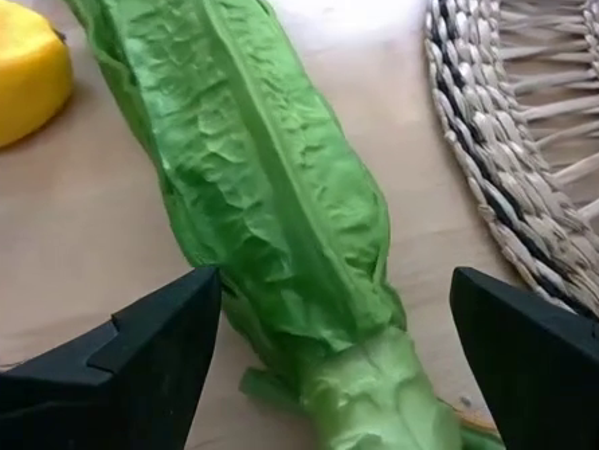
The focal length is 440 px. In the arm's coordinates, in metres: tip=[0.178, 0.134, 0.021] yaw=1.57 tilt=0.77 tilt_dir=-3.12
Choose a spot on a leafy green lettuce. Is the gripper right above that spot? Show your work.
Leafy green lettuce: at (262, 222)
Where the gripper would land: (345, 287)
Gap right in the picture ~ -0.021 m
Gap up in the picture ~ 0.015 m
Picture right, in the arm's axes = (cos(yaw), sin(yaw)) = (cos(1.57), sin(1.57)) = (0.001, 1.000)
Picture up, in the arm's axes = (-sin(yaw), cos(yaw)) = (-1.000, 0.001)
Move = gap right * picture right + gap up * picture up = -0.021 * (0.001, 1.000) + 0.015 * (-1.000, 0.001) = (-0.015, -0.021) m
New position = tip + move = (0.178, 0.134) + (-0.015, -0.021) = (0.163, 0.113) m
Distance to move = sqrt((-0.015)**2 + (-0.021)**2) = 0.026 m
Lined up (within 0.02 m)? 0.026 >= 0.02, so no
